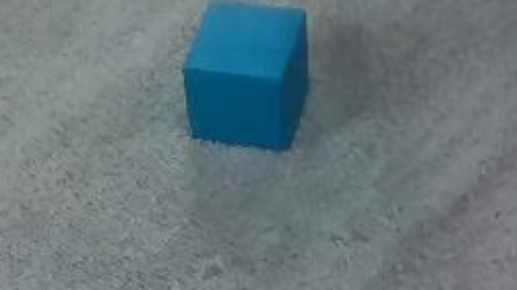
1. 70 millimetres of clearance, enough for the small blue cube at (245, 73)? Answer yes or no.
Yes
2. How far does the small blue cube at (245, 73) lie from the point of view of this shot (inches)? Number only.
18.4
